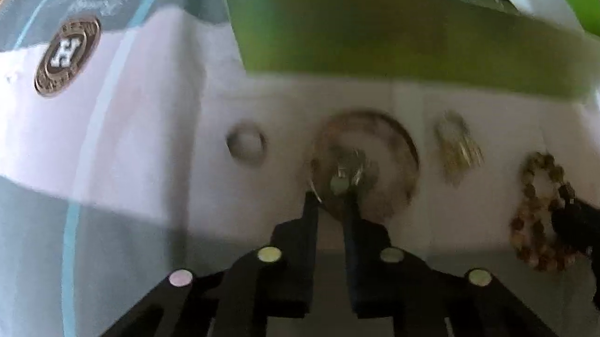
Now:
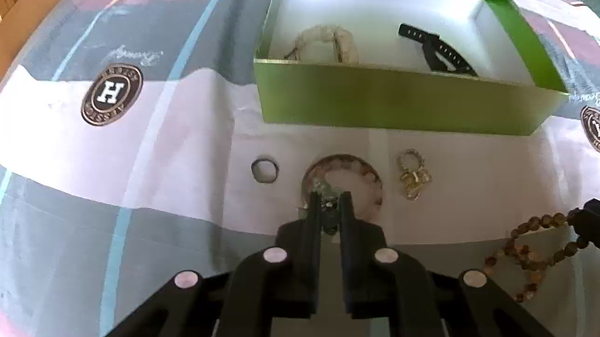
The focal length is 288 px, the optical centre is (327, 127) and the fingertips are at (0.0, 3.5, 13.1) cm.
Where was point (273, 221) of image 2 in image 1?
[259, 216]
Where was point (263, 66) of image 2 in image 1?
out of view
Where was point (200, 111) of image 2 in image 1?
[160, 63]
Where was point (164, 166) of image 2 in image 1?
[114, 142]
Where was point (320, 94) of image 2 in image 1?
[323, 28]
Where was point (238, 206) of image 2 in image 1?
[208, 198]
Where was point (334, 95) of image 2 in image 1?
[343, 30]
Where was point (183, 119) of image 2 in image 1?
[138, 76]
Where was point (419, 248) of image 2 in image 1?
[462, 244]
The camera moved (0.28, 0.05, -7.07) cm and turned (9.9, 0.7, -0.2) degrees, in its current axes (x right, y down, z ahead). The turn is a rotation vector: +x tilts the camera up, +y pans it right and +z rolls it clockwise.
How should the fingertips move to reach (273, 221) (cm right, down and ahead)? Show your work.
Match in image 1: (259, 216)
Lens distortion: small
Corrected for the turn = (259, 216) rotated by (-9.9, -0.7, 0.2) degrees = (250, 274)
Disparity in y = 274 - 221 = 53 px
Pixels from centre = 274 - 127 = 147 px
Depth = (focal length * move down - pixels from centre * move ahead) / disparity = (288 * 0.05 - 147 * (-7.07)) / 53 = (14.4 - (-1039.29)) / 53 = 1053.69 / 53 = 19.9 cm
Right of the camera ≈ -3.9 cm
Down from the camera ≈ 6.9 cm
Offset = (right, down, depth) - fingertips = (-3.9, 6.9, 19.9) - (0.0, 3.5, 13.1) = (-3.9, 3.4, 6.8) cm
If I closed now, would that point be between the fingertips? no
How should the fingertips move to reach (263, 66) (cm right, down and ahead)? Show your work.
Match in image 1: out of view, so can't triangulate
Estimated depth ≈ 18.1 cm
Right of the camera = (x - centre x) * depth / focal length = (263 - 327) * 18.1 / 288 = -4.0 cm
Down from the camera = (y - centre y) * depth / focal length = (66 - 127) * 18.1 / 288 = -3.8 cm
Offset = (right, down, depth) - fingertips = (-4.0, -3.8, 18.1) - (0.0, 3.5, 13.1) = (-4.0, -7.3, 5.0) cm
If I closed now, would that point be between the fingertips? no
